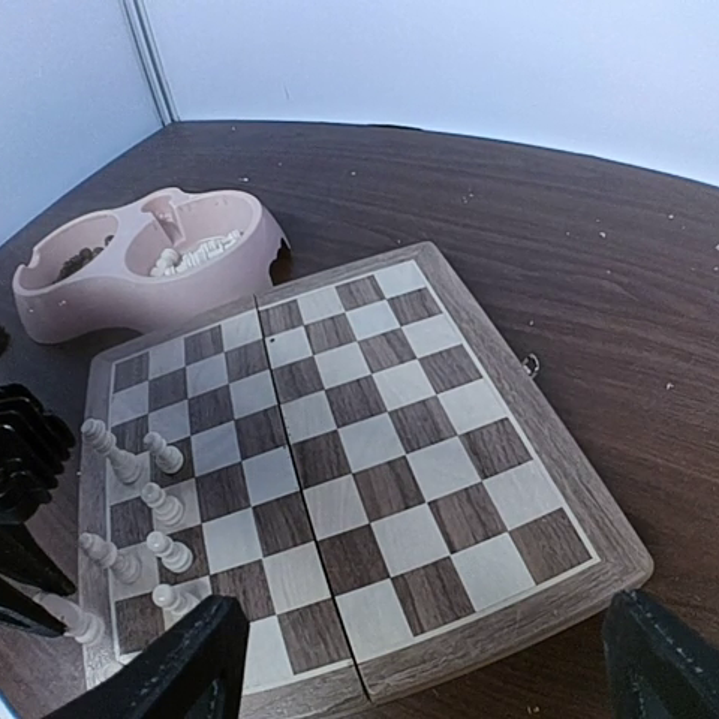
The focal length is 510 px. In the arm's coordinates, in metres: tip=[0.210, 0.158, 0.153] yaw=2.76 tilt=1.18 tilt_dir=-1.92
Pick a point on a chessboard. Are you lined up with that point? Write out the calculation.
Chessboard: at (402, 516)
Spot straight below the gripper: (455, 695)
Gap right in the image ≈ -0.022 m
Gap up in the image ≈ 0.086 m
Image right, in the arm's axes = (cos(yaw), sin(yaw)) = (cos(2.76), sin(2.76)) = (-0.928, 0.372)
Image up, in the arm's axes = (-sin(yaw), cos(yaw)) = (-0.372, -0.928)
Move = gap right × image right + gap up × image up = -0.022 × (-0.928, 0.372) + 0.086 × (-0.372, -0.928) = (-0.012, -0.088) m
Target = tip + move = (0.210, 0.158) + (-0.012, -0.088) = (0.198, 0.070) m
Distance to move = √((-0.012)² + (-0.088)²) = 0.089 m
Lined up (within 0.02 m)? 0.089 ≥ 0.02, so no
